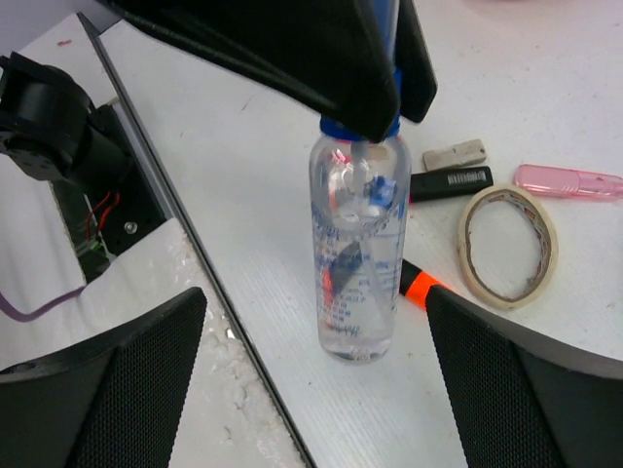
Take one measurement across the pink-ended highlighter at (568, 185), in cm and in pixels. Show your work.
Actual size ≈ 2.3 cm
Endpoints: (567, 197), (570, 170)
Size in the image = √((570 - 567)² + (197 - 170)²) = 27 px
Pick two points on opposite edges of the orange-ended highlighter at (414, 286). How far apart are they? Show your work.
Actual size ≈ 2.5 cm
Endpoints: (408, 297), (424, 272)
Size in the image = √((424 - 408)² + (297 - 272)²) = 30 px
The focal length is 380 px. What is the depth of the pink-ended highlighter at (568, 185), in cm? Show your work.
Depth = focal length · actual size / size in the image = 380 · 2.3 / 27 = 32.4 cm
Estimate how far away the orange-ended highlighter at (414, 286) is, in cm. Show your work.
Depth = focal length · actual size / size in the image = 380 · 2.5 / 30 = 31.7 cm
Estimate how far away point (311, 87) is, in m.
0.10
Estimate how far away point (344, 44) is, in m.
0.09
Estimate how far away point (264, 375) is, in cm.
34.3
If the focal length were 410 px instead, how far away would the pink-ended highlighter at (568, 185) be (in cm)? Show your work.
Depth = focal length · actual size / size in the image = 410 · 2.3 / 27 = 34.9 cm
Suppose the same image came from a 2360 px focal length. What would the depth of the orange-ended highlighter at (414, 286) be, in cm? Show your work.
Depth = focal length · actual size / size in the image = 2360 · 2.5 / 30 = 196.7 cm
